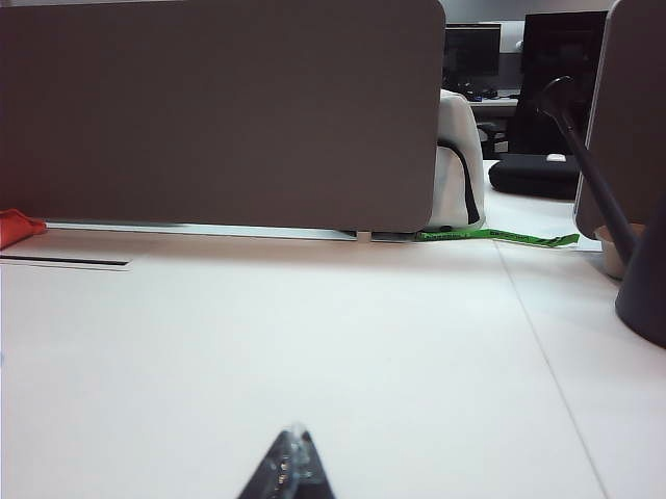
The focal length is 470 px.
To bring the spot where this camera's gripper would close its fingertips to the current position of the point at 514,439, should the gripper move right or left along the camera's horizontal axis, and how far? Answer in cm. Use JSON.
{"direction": "right", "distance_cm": 13.8}

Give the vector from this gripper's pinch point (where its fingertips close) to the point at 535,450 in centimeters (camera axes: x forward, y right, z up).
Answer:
(24.2, 14.8, -10.7)

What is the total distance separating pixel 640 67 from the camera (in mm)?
596

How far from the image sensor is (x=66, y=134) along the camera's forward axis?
72.7cm

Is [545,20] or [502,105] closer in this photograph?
[545,20]

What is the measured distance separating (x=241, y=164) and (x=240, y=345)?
1.072 feet

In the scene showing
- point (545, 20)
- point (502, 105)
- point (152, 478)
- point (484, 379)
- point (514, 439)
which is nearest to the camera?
point (152, 478)

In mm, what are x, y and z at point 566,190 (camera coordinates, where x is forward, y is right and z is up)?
(958, 458, 116)

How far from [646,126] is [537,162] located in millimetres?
458

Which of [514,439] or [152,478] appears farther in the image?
[514,439]

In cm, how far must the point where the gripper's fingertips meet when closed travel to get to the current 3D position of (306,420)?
29.0

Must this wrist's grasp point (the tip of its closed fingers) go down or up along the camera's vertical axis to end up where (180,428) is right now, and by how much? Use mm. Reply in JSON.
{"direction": "down", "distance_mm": 100}

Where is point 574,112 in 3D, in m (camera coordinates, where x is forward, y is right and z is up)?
(0.621, 0.308, 0.177)

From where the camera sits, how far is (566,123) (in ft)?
2.037

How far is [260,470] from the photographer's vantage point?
290 millimetres

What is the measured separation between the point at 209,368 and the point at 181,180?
1.265 feet

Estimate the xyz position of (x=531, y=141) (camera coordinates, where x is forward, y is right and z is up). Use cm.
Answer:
(306.1, 123.8, 68.5)

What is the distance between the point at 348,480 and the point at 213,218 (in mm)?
519

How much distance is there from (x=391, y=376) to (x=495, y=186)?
735 millimetres

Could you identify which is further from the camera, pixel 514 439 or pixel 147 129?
pixel 147 129

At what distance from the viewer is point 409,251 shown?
701 mm

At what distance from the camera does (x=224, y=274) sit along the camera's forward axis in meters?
0.626

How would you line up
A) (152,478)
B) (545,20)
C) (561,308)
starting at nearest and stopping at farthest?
1. (152,478)
2. (561,308)
3. (545,20)

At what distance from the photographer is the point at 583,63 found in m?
2.508

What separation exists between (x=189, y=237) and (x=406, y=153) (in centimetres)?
36.8

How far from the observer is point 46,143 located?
739 millimetres

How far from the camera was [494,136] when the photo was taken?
3.488 m
